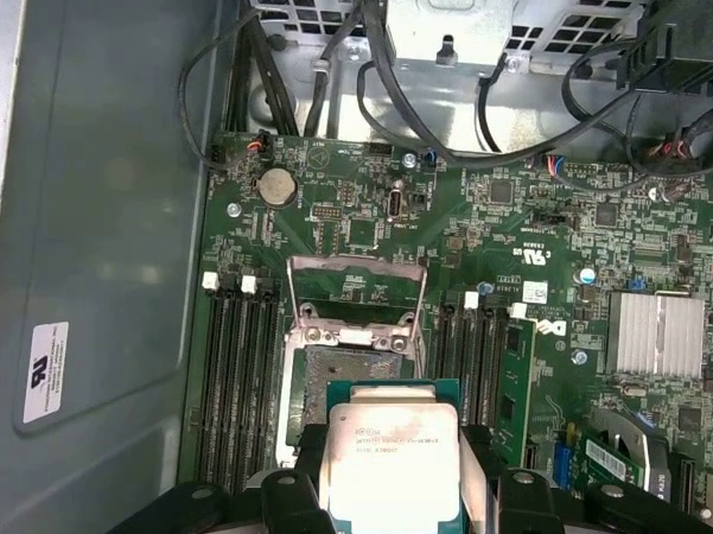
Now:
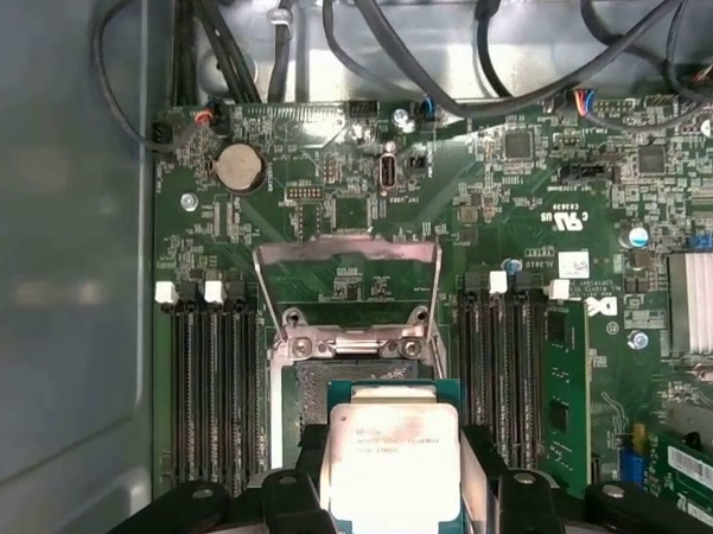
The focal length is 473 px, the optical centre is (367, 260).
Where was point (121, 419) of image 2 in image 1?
[166, 376]
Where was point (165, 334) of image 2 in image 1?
[205, 312]
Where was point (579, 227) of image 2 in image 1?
[543, 262]
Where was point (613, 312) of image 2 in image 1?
[562, 333]
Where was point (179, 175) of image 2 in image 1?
[228, 187]
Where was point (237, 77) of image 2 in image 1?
[281, 112]
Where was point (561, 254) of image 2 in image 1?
[526, 283]
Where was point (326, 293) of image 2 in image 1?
[336, 294]
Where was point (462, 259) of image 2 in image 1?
[446, 278]
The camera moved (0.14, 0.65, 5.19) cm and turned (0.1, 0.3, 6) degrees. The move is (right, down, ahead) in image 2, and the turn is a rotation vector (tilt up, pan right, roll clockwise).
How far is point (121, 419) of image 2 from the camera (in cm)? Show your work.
Same point in image 1: (166, 376)
Lens distortion: small
Corrected for the turn = (166, 376) rotated by (-0.1, -0.3, -6) degrees = (176, 398)
Parallax in x = 176 - 121 = 55 px
Pixels from centre = 176 - 367 = -191 px
Depth = (focal length × move right - pixels from centre × move ahead) / parallax = (473 × 0.14 - (-191) × 5.19) / 55 = (66.22 - (-991.29)) / 55 = 1057.51 / 55 = 19.2 cm
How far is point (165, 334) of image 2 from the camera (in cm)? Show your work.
Same point in image 1: (205, 312)
Lens distortion: small
Corrected for the turn = (205, 312) rotated by (-0.1, -0.3, -6) degrees = (209, 330)
Parallax in x = 209 - 165 = 44 px
Pixels from centre = 209 - 367 = -158 px
Depth = (focal length × move right - pixels from centre × move ahead) / parallax = (473 × 0.14 - (-158) × 5.19) / 44 = (66.22 - (-820.02)) / 44 = 886.24 / 44 = 20.1 cm
